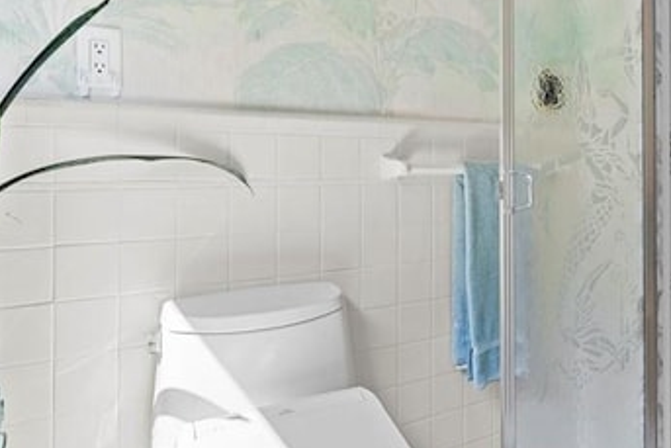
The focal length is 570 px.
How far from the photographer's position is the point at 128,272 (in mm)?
1254

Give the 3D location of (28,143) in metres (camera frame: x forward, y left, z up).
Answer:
(1.17, 0.55, 0.16)

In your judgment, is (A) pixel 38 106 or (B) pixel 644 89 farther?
(B) pixel 644 89

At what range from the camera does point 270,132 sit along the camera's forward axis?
52.2 inches

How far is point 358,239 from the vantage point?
56.7 inches

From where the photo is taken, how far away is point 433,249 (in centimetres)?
153

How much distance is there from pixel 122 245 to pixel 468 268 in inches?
31.2

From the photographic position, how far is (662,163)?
1.57m

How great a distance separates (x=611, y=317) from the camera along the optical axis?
1505mm

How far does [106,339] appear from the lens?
4.11 feet

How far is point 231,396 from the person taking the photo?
1.18 metres

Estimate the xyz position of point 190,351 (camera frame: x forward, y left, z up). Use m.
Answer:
(1.17, 0.26, -0.23)

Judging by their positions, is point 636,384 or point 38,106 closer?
point 38,106

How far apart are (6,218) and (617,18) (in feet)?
4.82

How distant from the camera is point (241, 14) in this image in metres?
1.30

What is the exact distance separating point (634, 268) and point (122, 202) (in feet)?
4.29

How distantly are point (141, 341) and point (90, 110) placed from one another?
18.6 inches

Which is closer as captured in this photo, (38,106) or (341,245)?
(38,106)

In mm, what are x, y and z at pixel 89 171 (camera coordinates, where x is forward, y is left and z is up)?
(1208, 464, 109)

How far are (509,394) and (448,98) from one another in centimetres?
77

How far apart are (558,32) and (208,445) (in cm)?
117
